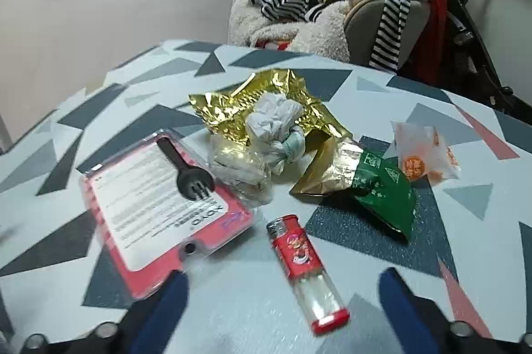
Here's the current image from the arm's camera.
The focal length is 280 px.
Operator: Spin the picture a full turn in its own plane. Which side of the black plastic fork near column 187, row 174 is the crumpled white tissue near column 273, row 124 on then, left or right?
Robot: Right
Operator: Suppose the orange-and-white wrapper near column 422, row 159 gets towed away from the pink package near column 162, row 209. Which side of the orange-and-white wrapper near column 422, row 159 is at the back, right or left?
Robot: Left
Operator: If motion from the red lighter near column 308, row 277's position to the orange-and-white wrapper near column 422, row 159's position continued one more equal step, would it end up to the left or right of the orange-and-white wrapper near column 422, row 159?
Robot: Right
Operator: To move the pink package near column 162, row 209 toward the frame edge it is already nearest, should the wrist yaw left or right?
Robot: Right
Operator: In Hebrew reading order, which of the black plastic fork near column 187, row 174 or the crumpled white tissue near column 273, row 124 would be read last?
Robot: The black plastic fork
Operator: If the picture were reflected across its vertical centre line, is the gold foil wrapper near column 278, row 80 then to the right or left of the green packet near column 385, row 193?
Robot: Right
